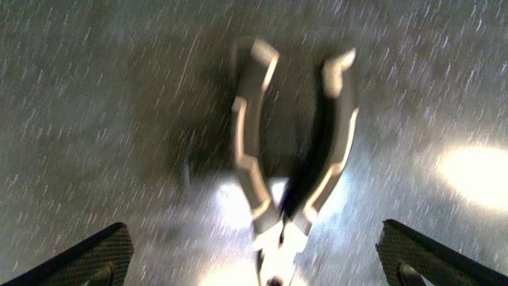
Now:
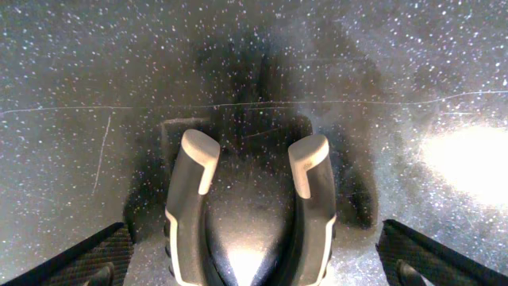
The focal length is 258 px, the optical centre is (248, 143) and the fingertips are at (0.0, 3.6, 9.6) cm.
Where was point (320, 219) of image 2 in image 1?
[348, 106]
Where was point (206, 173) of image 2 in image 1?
[270, 69]
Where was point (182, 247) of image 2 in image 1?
[247, 123]
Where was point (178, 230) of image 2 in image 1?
[246, 109]
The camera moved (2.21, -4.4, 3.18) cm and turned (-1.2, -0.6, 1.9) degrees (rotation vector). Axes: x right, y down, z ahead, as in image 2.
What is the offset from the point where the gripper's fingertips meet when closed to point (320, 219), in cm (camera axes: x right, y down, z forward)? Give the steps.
Same point in image 1: (348, 106)
Lens distortion: small
Corrected for the turn = (348, 106) rotated by (1.2, 0.6, -1.9) degrees = (350, 97)
Parallax in y = 97 - 219 = -122 px
Pixels from centre = 97 - 143 = -46 px
Depth = (focal length × move down - pixels from centre × move ahead) / parallax = (258 × (-4.4) - (-46) × 3.18) / (-122) = (-1135.2 - (-146.28)) / (-122) = -988.92 / (-122) = 8.1 cm
Right of the camera = (x - centre x) × depth / focal length = (320 - 248) × 8.1 / 258 = 2.3 cm
Down from the camera = (y - centre y) × depth / focal length = (219 - 143) × 8.1 / 258 = 2.4 cm
From the fingertips = (right, down, depth) - fingertips = (2.3, 2.4, 8.1) - (0.0, 3.6, 9.6) = (2.3, -1.2, -1.5) cm
Would the fingertips close on that exact spot? maybe
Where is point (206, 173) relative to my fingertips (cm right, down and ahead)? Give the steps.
Same point in image 1: (270, 69)
Lens distortion: small
Corrected for the turn = (270, 69) rotated by (1.2, 0.6, -1.9) degrees = (270, 62)
Parallax in y = 62 - 173 = -111 px
Pixels from centre = 62 - 143 = -81 px
Depth = (focal length × move down - pixels from centre × move ahead) / parallax = (258 × (-4.4) - (-81) × 3.18) / (-111) = (-1135.2 - (-257.58)) / (-111) = -877.62 / (-111) = 7.9 cm
Right of the camera = (x - centre x) × depth / focal length = (206 - 248) × 7.9 / 258 = -1.3 cm
Down from the camera = (y - centre y) × depth / focal length = (173 - 143) × 7.9 / 258 = 0.9 cm
From the fingertips = (right, down, depth) - fingertips = (-1.3, 0.9, 7.9) - (0.0, 3.6, 9.6) = (-1.3, -2.7, -1.7) cm
Would the fingertips close on that exact spot? no
